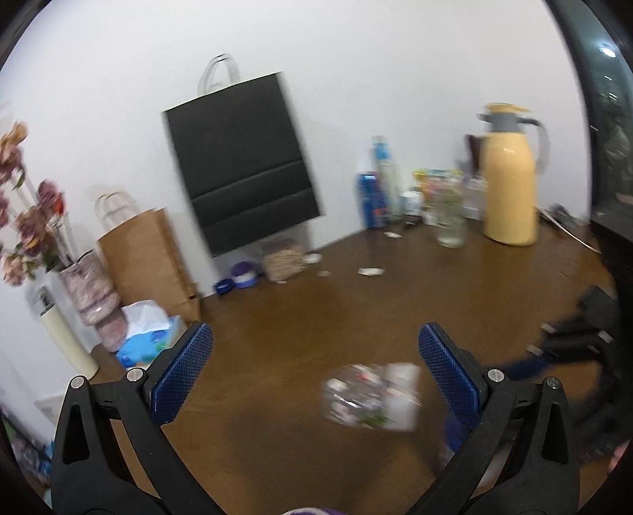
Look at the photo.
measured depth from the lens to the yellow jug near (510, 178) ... 36.9 centimeters
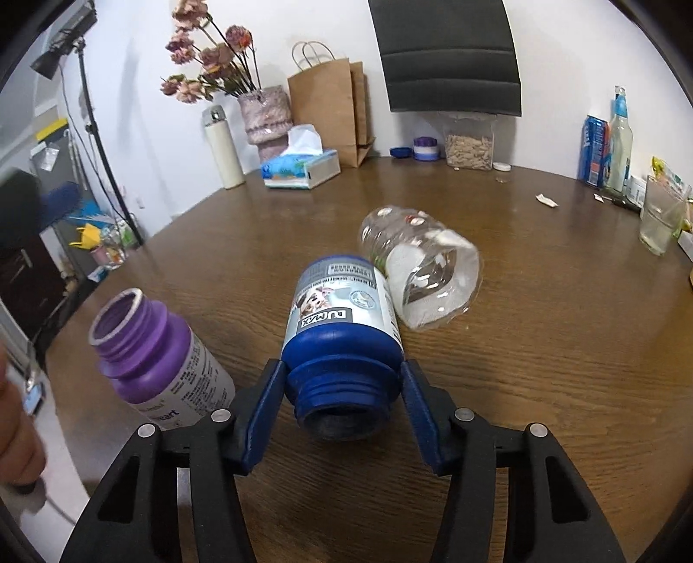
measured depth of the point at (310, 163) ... 44.6 centimeters
